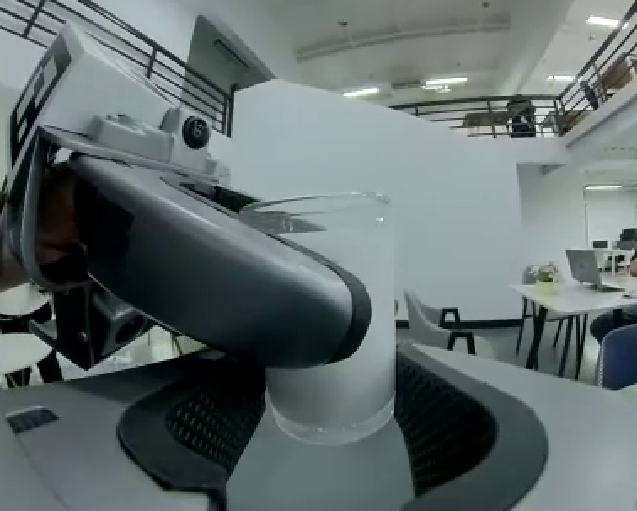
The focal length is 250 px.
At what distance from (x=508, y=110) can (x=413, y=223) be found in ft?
11.872

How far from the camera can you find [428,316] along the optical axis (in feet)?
5.504

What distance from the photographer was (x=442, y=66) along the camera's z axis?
5520 mm

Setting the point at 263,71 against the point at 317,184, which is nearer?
the point at 317,184

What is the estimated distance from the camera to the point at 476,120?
13.078 ft

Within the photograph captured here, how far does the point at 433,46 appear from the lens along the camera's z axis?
478.8 cm

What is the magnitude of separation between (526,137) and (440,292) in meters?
3.647

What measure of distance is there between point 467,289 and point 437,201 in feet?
3.752

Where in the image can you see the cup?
(337, 400)

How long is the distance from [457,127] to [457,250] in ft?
9.872

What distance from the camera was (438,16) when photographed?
12.792ft

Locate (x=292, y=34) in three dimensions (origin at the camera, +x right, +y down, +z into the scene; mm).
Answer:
(-684, -5257, 4737)

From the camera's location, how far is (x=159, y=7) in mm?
2203

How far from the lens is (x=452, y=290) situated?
2920 mm

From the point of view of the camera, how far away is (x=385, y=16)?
4.113 m

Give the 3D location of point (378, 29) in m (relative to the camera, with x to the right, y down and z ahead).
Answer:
(1.417, -5.348, 4.554)

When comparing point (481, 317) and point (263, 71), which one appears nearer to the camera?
point (481, 317)

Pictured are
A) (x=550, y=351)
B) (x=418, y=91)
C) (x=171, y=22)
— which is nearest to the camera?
(x=550, y=351)
